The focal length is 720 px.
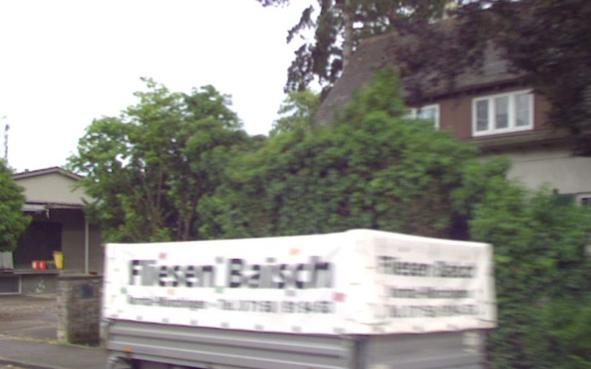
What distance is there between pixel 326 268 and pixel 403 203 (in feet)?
14.3

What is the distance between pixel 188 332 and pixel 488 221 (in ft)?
13.1

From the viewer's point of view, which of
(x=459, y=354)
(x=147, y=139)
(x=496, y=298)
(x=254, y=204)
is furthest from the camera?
(x=147, y=139)

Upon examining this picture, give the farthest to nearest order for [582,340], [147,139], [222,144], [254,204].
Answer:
[147,139] → [222,144] → [254,204] → [582,340]

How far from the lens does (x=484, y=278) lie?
236 inches

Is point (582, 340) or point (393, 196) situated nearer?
point (582, 340)

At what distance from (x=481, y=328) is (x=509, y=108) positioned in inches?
538

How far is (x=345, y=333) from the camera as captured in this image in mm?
4912

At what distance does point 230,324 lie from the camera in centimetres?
571

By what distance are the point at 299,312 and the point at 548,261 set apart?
3.91 metres

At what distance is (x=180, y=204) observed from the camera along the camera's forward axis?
47.3 ft

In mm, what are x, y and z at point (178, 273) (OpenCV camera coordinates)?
(-1014, 755, 6207)

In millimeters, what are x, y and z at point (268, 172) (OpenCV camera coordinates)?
(-381, -155, 10540)

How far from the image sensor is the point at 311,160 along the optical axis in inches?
390

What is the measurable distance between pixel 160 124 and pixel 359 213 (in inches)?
266

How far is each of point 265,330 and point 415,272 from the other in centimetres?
122

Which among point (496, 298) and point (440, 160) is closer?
point (496, 298)

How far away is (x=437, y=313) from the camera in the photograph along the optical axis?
17.7 feet

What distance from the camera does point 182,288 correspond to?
6188 mm

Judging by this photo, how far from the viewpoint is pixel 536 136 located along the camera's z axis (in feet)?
58.1

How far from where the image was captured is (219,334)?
229 inches

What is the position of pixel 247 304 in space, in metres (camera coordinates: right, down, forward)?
(-0.38, 0.93, 5.65)

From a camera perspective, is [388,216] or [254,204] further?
[254,204]
